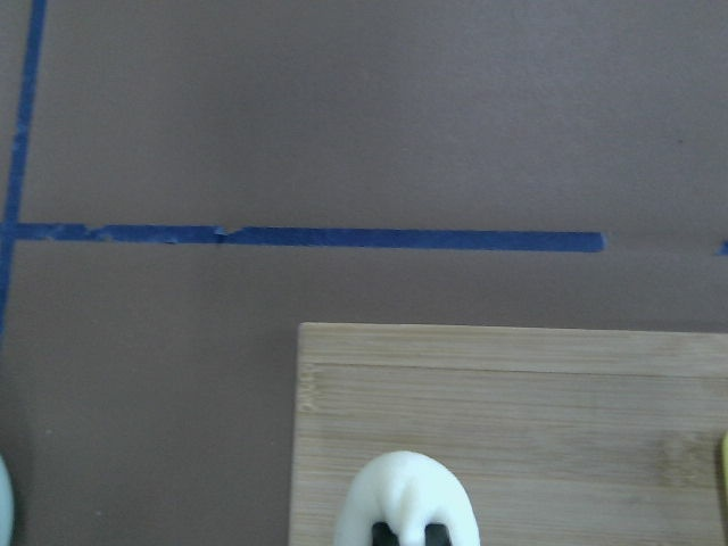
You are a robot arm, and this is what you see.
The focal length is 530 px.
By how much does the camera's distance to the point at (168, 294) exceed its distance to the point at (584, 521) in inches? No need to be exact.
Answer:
by 2 inches
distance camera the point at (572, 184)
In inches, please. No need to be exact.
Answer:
I'd say 11 inches.
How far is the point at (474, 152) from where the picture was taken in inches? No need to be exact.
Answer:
Looks like 11 inches.
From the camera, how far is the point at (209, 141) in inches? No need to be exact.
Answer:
12 inches from the camera.
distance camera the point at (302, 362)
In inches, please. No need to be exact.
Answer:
10 inches, roughly.
